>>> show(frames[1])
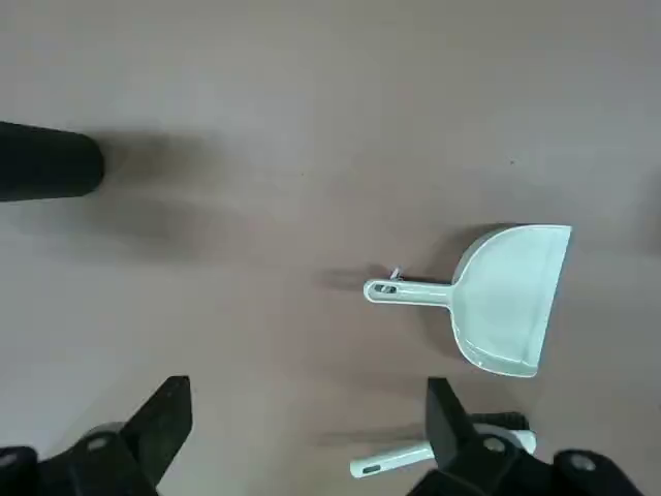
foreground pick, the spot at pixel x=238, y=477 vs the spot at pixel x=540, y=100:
the spot at pixel x=540, y=100
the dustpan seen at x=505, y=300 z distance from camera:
60.5 centimeters
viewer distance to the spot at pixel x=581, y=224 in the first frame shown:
58.2 centimeters
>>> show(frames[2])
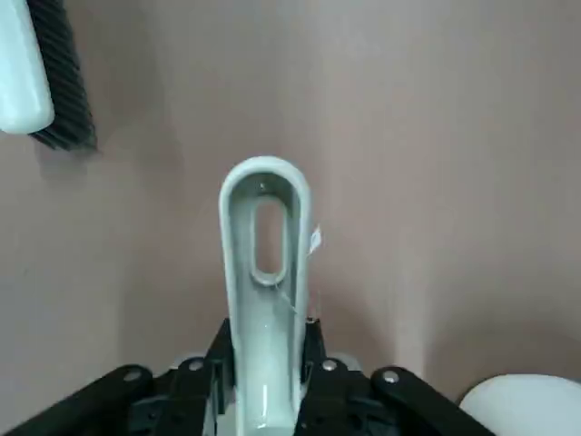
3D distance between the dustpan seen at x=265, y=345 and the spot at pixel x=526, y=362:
26.7 centimeters
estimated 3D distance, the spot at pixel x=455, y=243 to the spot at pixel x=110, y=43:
31.8 centimeters
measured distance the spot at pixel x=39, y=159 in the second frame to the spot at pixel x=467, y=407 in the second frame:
40.5 centimeters
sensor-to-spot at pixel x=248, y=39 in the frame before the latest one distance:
56.1 centimeters
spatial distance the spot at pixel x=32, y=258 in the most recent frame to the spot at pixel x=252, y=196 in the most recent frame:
26.6 centimeters
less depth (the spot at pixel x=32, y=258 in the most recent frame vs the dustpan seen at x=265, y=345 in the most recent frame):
the dustpan seen at x=265, y=345 in the most recent frame
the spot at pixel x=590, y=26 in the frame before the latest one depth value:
53.5 centimeters
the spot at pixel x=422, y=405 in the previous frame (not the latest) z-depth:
64.4 centimeters
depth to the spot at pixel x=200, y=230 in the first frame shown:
61.2 centimeters
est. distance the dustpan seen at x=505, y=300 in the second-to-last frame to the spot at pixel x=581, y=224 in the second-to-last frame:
15.4 centimeters
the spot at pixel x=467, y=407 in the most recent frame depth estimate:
28.7 centimeters
